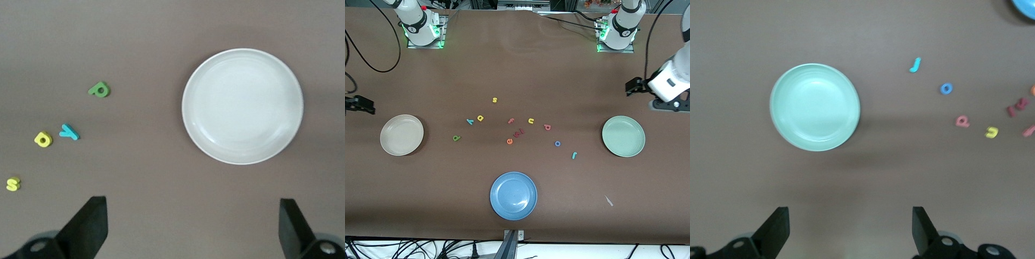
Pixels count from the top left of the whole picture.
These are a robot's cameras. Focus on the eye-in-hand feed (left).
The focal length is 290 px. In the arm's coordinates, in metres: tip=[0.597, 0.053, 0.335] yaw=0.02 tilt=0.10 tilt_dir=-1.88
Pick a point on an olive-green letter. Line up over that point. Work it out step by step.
Olive-green letter: pixel (99, 89)
Going straight down, the gripper lands at: (213, 90)
Offset right in the image: about -0.198 m
Offset up in the image: about 0.002 m
Image right, in the arm's axes = (cos(yaw), sin(yaw)) = (cos(0.02), sin(0.02)) = (1.000, 0.020)
Image up, in the arm's axes = (-sin(yaw), cos(yaw)) = (-0.020, 1.000)
Move = offset right * image right + offset up * image up = -0.198 * (1.000, 0.020) + 0.002 * (-0.020, 1.000) = (-0.198, -0.002) m
New position = tip + move = (0.597, 0.053) + (-0.198, -0.002) = (0.399, 0.051) m
Distance to move = sqrt((-0.198)^2 + (-0.002)^2) = 0.198 m
Lined up to begin with (within 0.02 m)? 0.198 >= 0.02, so no
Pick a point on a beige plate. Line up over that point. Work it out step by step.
Beige plate: pixel (242, 105)
Going straight down, the gripper lands at: (213, 90)
Offset right in the image: about 0.049 m
Offset up in the image: about -0.026 m
Image right, in the arm's axes = (cos(yaw), sin(yaw)) = (cos(0.02), sin(0.02)) = (1.000, 0.020)
Image up, in the arm's axes = (-sin(yaw), cos(yaw)) = (-0.020, 1.000)
Move = offset right * image right + offset up * image up = 0.049 * (1.000, 0.020) + (-0.026) * (-0.020, 1.000) = (0.050, -0.025) m
New position = tip + move = (0.597, 0.053) + (0.050, -0.025) = (0.647, 0.028) m
Distance to move = sqrt(0.050^2 + (-0.025)^2) = 0.056 m
Lined up to begin with (within 0.02 m)? 0.056 >= 0.02, so no
